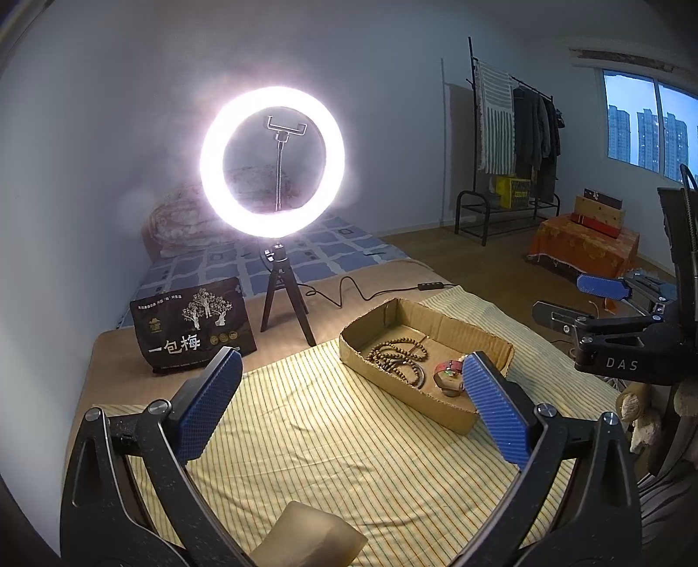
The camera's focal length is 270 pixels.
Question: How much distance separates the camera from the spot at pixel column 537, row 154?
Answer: Around 1.69 m.

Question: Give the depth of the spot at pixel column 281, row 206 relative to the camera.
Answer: Around 0.45 m.

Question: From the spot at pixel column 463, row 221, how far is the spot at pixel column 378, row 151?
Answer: Around 1.06 m.

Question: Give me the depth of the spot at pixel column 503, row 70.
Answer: Around 1.70 m.

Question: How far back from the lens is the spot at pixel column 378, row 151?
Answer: Around 1.80 m.

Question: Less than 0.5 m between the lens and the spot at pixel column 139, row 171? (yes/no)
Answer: No.

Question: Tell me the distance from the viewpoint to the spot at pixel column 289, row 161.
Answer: Around 1.58 m.

